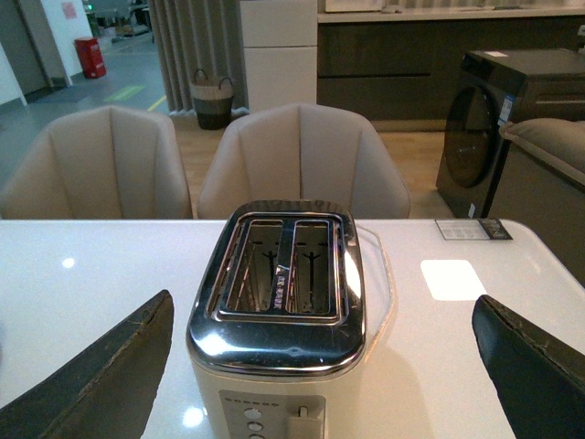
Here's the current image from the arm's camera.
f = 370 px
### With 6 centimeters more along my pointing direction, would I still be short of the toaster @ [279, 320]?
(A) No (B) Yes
(B)

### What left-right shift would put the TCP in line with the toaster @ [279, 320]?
left by 1.9 centimeters

